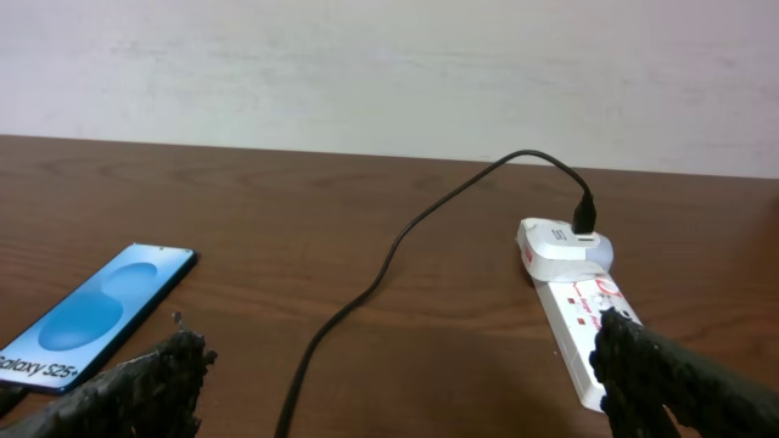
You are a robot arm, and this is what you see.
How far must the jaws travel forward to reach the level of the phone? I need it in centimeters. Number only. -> 13.4
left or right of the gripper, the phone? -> left
